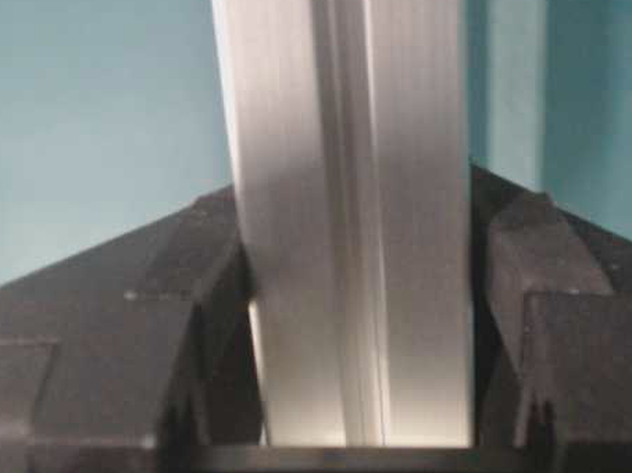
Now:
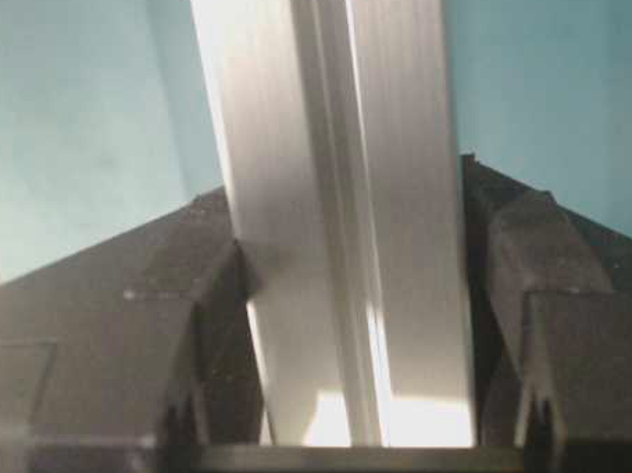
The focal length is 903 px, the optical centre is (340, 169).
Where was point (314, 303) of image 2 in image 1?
moved
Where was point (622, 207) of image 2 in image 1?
out of view
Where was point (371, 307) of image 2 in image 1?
moved
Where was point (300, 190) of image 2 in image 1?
moved
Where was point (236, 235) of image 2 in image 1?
moved
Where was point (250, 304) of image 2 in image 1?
moved
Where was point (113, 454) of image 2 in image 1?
on the gripper
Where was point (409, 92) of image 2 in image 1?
moved
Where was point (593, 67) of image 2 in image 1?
out of view
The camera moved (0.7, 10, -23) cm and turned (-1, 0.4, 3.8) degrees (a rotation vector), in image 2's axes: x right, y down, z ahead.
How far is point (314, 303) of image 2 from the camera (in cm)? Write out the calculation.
Same point in image 1: it moved, so can't triangulate
Estimated depth ≈ 11.8 cm
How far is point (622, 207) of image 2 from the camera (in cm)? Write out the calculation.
Same point in image 1: out of view, so can't triangulate
Estimated depth ≈ 50.8 cm
